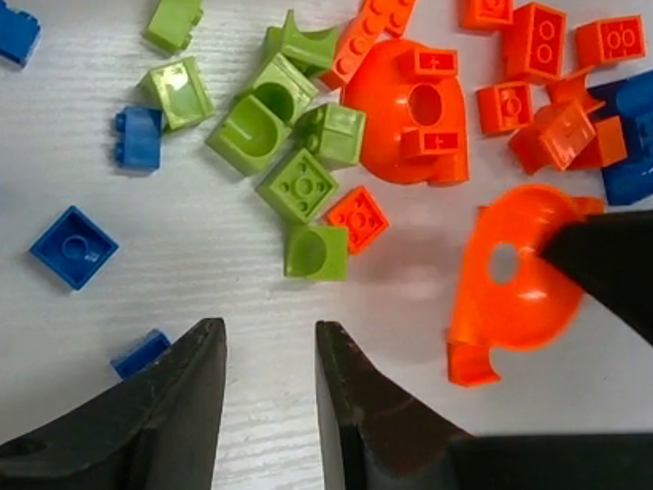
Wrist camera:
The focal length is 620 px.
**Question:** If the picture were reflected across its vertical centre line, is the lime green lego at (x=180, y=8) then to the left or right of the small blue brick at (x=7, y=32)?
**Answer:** left

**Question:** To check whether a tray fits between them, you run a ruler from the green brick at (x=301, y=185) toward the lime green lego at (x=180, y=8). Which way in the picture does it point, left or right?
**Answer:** left

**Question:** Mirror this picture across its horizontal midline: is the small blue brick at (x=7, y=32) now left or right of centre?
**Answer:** left

